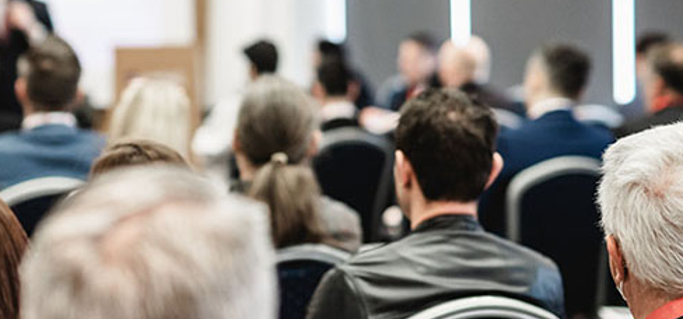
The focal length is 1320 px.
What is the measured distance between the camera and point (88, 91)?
10.6 meters

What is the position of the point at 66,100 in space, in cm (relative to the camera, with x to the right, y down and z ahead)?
(-105, -23, 503)

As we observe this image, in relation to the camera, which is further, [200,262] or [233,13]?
[233,13]

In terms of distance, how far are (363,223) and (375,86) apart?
5.75 metres

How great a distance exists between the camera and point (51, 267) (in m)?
1.14

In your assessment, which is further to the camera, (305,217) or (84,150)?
(84,150)

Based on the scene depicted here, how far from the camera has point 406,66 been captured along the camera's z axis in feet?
31.5

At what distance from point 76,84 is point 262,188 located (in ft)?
5.83

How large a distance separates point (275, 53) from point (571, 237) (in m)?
2.82

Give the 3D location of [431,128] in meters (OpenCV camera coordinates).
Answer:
(0.21, -0.07, 3.03)

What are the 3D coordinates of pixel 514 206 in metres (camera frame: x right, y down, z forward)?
(0.59, 0.16, 4.57)

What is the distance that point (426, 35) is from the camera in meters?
9.75

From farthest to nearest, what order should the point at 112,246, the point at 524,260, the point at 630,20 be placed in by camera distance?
the point at 630,20 > the point at 524,260 > the point at 112,246

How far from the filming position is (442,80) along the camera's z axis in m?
8.51

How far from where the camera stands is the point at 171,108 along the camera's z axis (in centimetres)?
464

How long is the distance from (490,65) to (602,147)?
18.4ft

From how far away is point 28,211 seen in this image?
3939 mm

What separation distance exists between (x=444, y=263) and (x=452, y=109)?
0.40 metres

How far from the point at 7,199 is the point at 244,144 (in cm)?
75

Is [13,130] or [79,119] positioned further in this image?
[79,119]

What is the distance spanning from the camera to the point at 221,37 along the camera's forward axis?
11690 millimetres

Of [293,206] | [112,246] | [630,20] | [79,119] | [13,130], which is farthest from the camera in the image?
[630,20]

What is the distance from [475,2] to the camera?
1102 centimetres
